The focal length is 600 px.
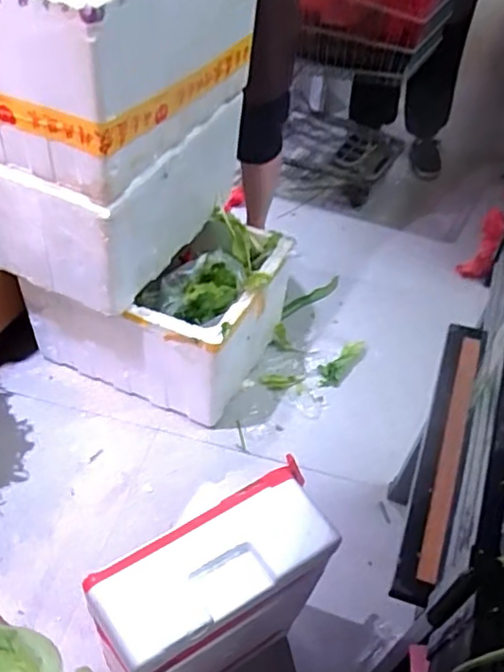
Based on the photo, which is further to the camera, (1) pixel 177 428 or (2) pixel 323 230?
(2) pixel 323 230

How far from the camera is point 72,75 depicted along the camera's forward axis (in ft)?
3.817

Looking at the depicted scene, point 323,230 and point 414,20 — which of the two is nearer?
point 414,20

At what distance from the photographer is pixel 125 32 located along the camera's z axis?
115.9cm

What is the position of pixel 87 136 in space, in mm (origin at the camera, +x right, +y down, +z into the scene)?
(-293, -330, 1121)

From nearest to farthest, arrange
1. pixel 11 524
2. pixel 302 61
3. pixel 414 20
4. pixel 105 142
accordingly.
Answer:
pixel 105 142
pixel 11 524
pixel 414 20
pixel 302 61

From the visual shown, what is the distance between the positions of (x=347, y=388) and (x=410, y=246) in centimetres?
73.2

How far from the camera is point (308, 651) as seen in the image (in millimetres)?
1139

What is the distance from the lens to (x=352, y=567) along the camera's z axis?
4.223 feet

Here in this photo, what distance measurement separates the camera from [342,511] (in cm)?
140.1

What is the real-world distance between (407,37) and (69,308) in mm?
1213

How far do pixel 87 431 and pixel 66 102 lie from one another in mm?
733

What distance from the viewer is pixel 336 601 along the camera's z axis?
1226 millimetres

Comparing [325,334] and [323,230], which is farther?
[323,230]

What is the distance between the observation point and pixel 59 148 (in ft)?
3.833

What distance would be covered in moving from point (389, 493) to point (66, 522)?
795 millimetres

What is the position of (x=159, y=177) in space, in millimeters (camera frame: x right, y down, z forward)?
(-201, -308, 1338)

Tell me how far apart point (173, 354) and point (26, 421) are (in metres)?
0.448

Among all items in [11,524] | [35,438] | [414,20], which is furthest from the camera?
[414,20]

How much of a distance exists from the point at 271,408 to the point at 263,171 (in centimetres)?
71.3

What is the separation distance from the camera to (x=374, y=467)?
1.516 metres

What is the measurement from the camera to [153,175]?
1.305 m

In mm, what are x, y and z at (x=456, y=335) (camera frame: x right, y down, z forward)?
(341, 16, 1096)
